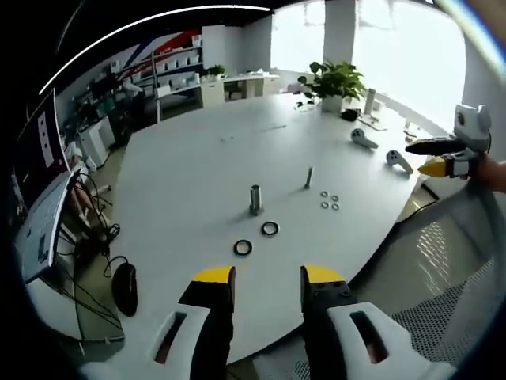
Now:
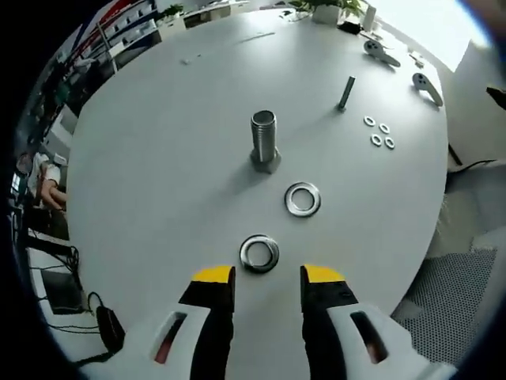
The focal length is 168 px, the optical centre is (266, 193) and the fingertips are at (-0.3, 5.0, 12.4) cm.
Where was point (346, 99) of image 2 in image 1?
[309, 181]
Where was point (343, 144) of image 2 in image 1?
[301, 205]
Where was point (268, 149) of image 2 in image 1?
[256, 203]
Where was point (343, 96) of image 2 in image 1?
[307, 179]
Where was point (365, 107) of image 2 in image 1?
[327, 183]
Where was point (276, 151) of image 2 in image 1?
[261, 205]
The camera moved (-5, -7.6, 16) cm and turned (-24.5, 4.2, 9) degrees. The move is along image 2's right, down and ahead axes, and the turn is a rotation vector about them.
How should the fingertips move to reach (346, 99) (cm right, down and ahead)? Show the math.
Match in image 1: (309, 181)
Lens distortion: too large to triangulate
Depth by eye ≈ 18.0 cm
Right of the camera ≈ 10.7 cm
Down from the camera ≈ -12.5 cm
Offset = (right, down, depth) - fingertips = (10.7, -12.5, 18.0) - (-0.3, 5.0, 12.4) = (11.0, -17.5, 5.6) cm
Would closing now pinch that exact spot? no
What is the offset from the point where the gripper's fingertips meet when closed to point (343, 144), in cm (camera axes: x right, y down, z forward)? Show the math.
Match in image 1: (301, 205)
Lens distortion: too large to triangulate
Depth by eye ≈ 17.8 cm
Right of the camera ≈ 9.1 cm
Down from the camera ≈ -5.8 cm
Offset = (right, down, depth) - fingertips = (9.1, -5.8, 17.8) - (-0.3, 5.0, 12.4) = (9.4, -10.8, 5.4) cm
Would closing now pinch that exact spot? no
